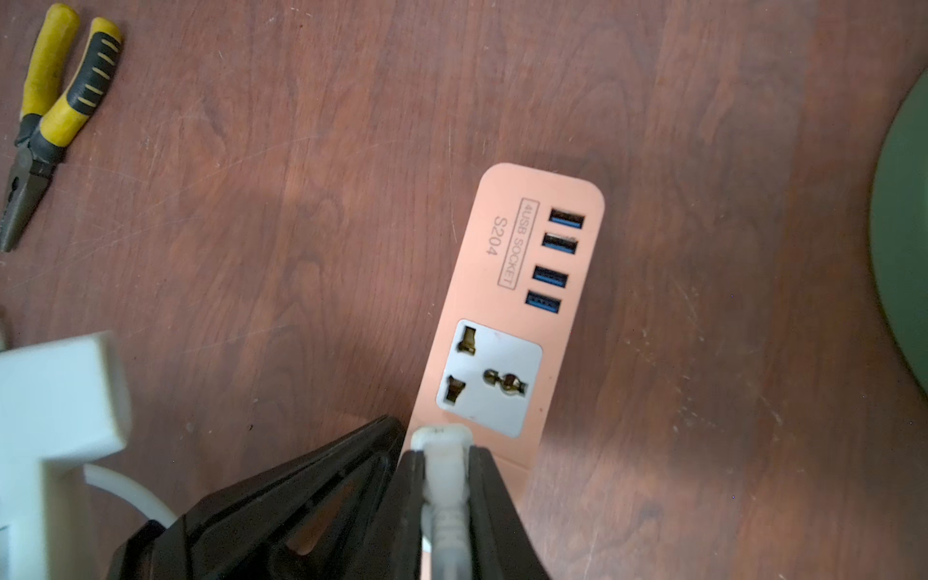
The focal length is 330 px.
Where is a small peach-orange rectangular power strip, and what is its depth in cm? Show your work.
Pixel: (536, 214)
Edges: (442, 311), (566, 345)
Size in pixels = √((566 − 442)² + (345 − 311)²) = 129 px
Real size ≈ 4.6 cm
Depth = focal length × real size ÷ size in pixels = 330 × 4.6 ÷ 129 = 11.8 cm
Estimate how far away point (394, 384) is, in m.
0.165
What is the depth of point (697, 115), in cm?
15.0
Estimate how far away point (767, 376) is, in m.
0.134
